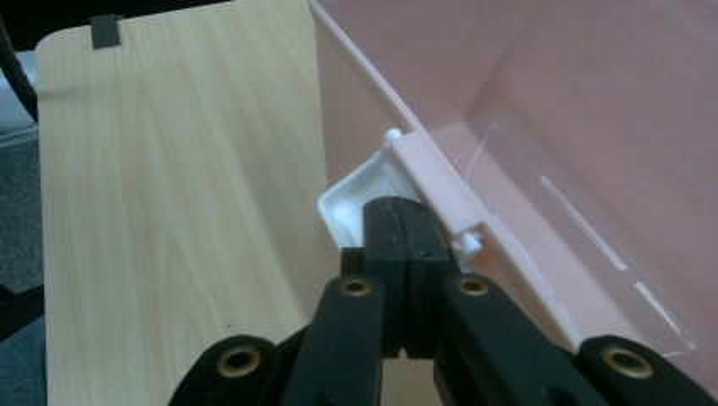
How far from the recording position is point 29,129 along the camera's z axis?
1040 mm

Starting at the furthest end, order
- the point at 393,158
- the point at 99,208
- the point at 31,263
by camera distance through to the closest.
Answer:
the point at 31,263 → the point at 99,208 → the point at 393,158

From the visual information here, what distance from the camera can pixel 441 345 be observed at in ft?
0.231

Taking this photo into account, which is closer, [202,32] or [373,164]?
[373,164]

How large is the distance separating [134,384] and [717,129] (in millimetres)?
299

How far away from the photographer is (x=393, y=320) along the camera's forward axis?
0.073 metres

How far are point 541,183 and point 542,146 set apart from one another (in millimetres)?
27

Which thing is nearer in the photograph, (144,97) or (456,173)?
(456,173)

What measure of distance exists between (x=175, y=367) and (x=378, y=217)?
0.155 meters

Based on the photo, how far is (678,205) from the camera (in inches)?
7.60

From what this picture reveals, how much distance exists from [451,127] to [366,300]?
23.7cm

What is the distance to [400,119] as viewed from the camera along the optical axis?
0.305 ft

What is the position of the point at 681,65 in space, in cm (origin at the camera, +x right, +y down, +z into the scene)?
(15.3, -6.5, 17.3)

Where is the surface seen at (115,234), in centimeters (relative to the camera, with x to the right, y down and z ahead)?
(-14.3, 1.9, 21.6)

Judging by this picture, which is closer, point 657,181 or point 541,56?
point 657,181

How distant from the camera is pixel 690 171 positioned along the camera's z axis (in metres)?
0.183

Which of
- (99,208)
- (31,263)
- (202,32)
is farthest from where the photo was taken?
(31,263)

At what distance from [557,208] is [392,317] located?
0.217 metres

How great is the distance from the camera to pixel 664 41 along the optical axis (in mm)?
176

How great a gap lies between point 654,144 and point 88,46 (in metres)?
0.406

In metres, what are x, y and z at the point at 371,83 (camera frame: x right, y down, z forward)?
(0.004, -0.033, 0.103)

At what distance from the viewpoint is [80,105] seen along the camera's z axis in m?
0.267

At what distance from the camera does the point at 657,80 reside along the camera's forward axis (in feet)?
0.602
